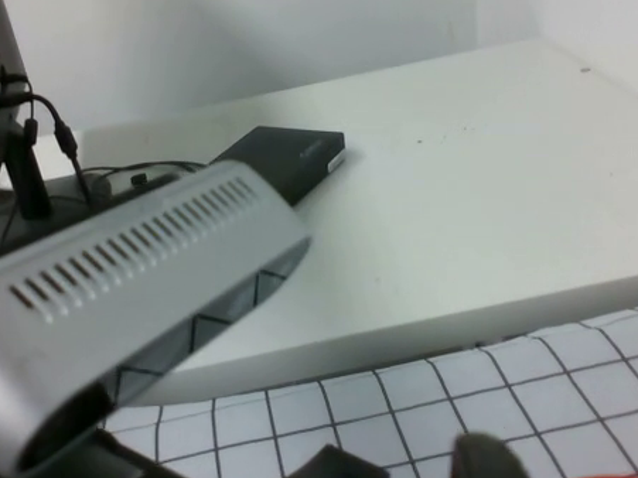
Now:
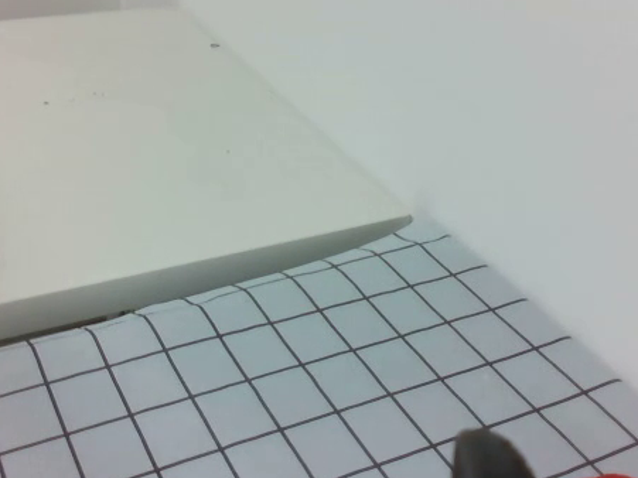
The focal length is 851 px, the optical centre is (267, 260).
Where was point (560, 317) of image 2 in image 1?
out of view
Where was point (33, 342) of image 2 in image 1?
[432, 361]
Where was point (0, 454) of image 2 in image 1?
[415, 461]
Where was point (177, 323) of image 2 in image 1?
[577, 345]
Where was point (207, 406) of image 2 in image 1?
[619, 429]
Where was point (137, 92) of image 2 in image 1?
[508, 124]
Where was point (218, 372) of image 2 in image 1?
[627, 396]
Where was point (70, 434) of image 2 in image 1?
hidden
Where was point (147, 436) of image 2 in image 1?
[557, 455]
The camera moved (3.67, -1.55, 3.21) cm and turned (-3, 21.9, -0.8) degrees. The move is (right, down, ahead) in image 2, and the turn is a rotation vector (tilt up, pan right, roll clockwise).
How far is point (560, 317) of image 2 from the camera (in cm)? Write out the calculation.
Same point in image 1: out of view, so can't triangulate
Depth by eye ≈ 59.5 cm
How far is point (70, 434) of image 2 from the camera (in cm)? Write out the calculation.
Same point in image 1: hidden, so can't triangulate
Depth by eye ≈ 49.0 cm
